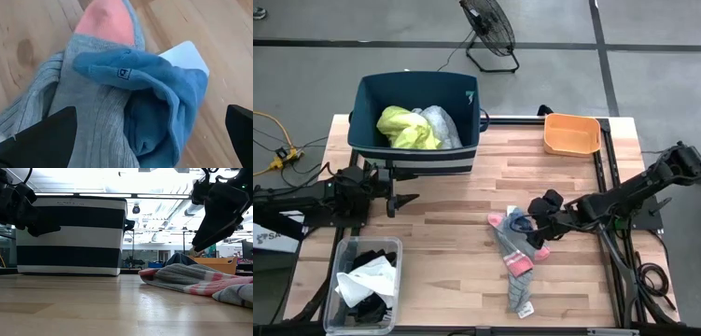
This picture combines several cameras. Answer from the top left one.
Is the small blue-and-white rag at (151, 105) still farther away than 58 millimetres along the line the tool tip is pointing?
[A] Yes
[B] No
[B] No
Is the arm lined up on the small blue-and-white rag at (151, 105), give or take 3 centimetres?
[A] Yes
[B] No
[A] Yes
